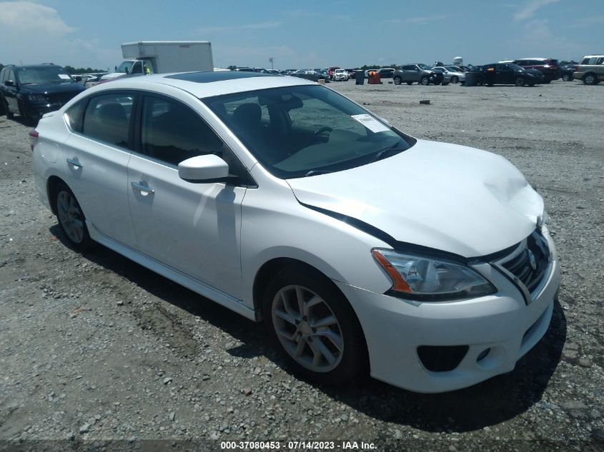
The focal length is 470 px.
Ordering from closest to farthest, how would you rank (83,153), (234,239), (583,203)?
(234,239) → (83,153) → (583,203)

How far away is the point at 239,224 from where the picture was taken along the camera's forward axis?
2.89m

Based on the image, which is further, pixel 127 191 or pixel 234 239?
pixel 127 191

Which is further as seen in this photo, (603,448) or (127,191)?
(127,191)

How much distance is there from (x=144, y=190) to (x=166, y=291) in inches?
39.0

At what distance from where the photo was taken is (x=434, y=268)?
2305mm

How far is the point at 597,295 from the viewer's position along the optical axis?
142 inches

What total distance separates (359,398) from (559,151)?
781cm

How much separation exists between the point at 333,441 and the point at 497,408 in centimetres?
91

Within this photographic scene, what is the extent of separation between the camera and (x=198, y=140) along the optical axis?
326 centimetres

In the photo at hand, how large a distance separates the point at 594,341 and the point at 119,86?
4.08 m

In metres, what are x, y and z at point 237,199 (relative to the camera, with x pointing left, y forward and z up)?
(0.40, 2.93, 0.16)

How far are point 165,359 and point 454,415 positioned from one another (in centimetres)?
183

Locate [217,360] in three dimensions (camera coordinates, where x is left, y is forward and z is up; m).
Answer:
(0.55, 3.10, -0.88)

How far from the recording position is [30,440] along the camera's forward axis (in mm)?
2535

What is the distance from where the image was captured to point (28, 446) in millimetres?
2500

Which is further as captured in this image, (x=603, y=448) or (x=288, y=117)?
(x=288, y=117)

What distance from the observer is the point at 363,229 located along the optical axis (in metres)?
2.43

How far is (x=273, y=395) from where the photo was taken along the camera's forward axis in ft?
9.04

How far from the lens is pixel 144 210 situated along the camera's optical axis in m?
3.56

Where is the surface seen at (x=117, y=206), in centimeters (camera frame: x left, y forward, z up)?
(150, 385, 16)

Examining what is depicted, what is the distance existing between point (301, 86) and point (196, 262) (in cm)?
175

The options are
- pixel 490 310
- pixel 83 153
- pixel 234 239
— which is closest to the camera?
pixel 490 310
